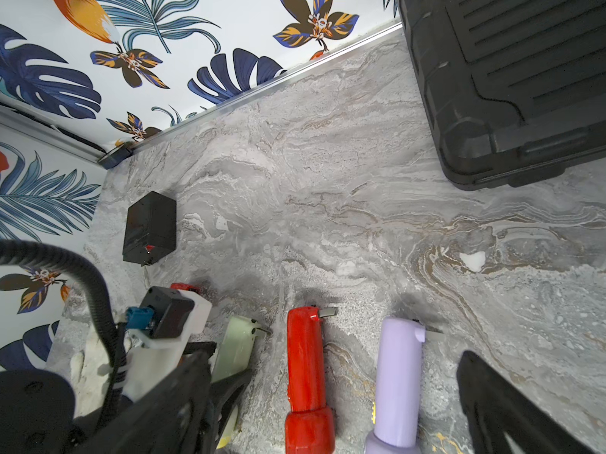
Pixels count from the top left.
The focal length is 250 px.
1. Do you know how far the fingertips are from the red flashlight seen at [307, 353]? Answer in a sentence.
The distance separating the red flashlight seen at [307, 353] from the fingertips is 7.1 in.
